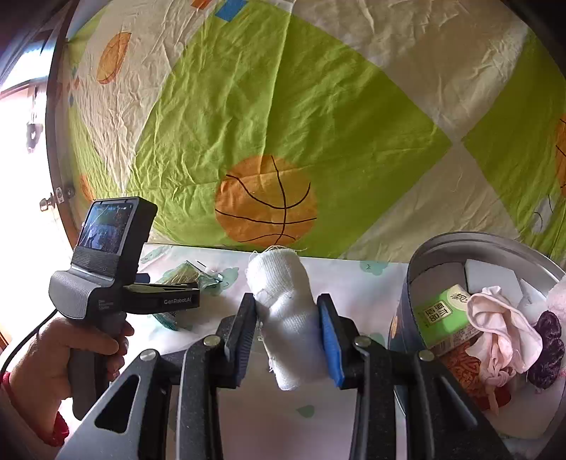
Could you check which is nearer to the camera, the spot at pixel [252, 137] or the spot at pixel [172, 218]? Between the spot at pixel [252, 137] and the spot at pixel [172, 218], the one more in the foreground is the spot at pixel [252, 137].
I need to know if the cloud-print tablecloth at [354, 283] is closer than 20 cm to the camera. No.
What's the distance to the spot at pixel [107, 302] from the camera position in centimeters? No need to be exact. The range from the camera to the spot at pixel [107, 302] is 11 cm.
When you look at this photo, can you tell me which of the two, the spot at pixel [182, 110] or the spot at pixel [314, 67], is positioned farther away from the camera that took it? Depth comparison of the spot at pixel [182, 110] and the spot at pixel [314, 67]: the farther is the spot at pixel [182, 110].
From the viewpoint of this shot, is the spot at pixel [313, 215] under 60 cm away? Yes.
How far is the spot at pixel [252, 137] located from the cloud-print tablecloth at [354, 283] in centimeters? No need to be exact. The distance of the spot at pixel [252, 137] from the cloud-print tablecloth at [354, 283] is about 22 cm.
Give me the depth of the spot at pixel [464, 239]. Give it in centimeters. No need to be exact. From where the picture was taken, the spot at pixel [464, 239] is about 21 cm away.
